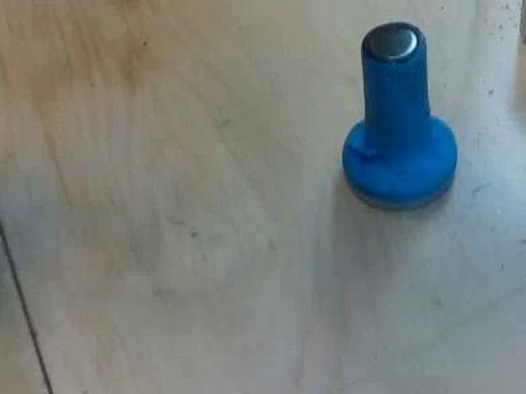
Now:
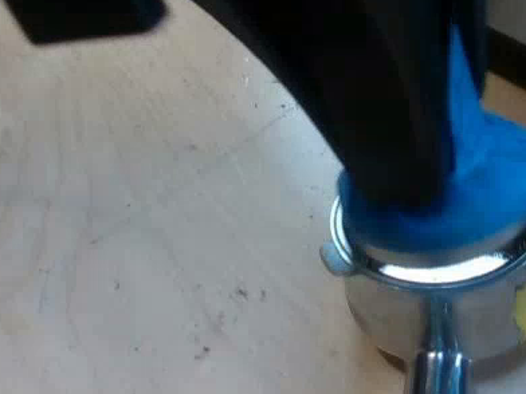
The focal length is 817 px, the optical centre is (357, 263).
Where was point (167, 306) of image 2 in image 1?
out of view
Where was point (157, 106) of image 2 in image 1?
[410, 245]
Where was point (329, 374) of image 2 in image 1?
out of view
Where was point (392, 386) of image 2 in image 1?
out of view
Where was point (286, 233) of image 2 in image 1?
out of view
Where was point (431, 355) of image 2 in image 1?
out of view
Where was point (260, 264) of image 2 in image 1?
out of view
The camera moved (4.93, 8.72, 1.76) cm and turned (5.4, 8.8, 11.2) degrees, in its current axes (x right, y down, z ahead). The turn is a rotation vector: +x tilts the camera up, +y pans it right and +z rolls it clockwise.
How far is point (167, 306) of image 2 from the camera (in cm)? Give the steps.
In image 1: out of view, so can't triangulate
Estimated depth ≈ 25.7 cm
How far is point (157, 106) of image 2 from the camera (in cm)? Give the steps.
In image 1: (410, 245)
Lens distortion: small
With the camera's turn undone = (410, 245) rotated by (-5.4, -8.8, -11.2) degrees = (288, 324)
Shift in y = 324 − 106 = 218 px
Pixels from centre = 324 − 263 = 61 px
Depth = (focal length × move down − pixels from centre × move ahead) / shift = (817 × 8.72 − 61 × 1.76) / 218 = (7124.24 − 107.36) / 218 = 7016.88 / 218 = 32.2 cm
